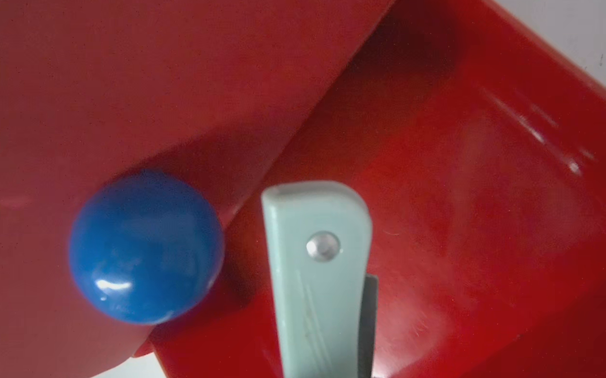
Input: I need the actual distance from the spot at 138,52 to the pale teal fruit knife at 319,281, not the on-screen one. (Unit: mm)
Output: Estimated: 55 millimeters.
Input: Estimate the distance between the camera and the pale teal fruit knife at 319,281. (Unit: mm)
Output: The camera is 70 millimeters from the pale teal fruit knife at 319,281.
Input: how much deeper in the frame is the spot at 436,149 than the spot at 138,52
(Unit: mm)
Output: About 109 millimeters.
Input: Quick check: how far is the spot at 436,149 from the spot at 314,311? (Unit: mm)
Output: About 125 millimeters apart.
Input: How far apart are the spot at 121,235 and the spot at 331,271 in real space, point to point? (Unit: mm)
Output: Around 44 millimeters.
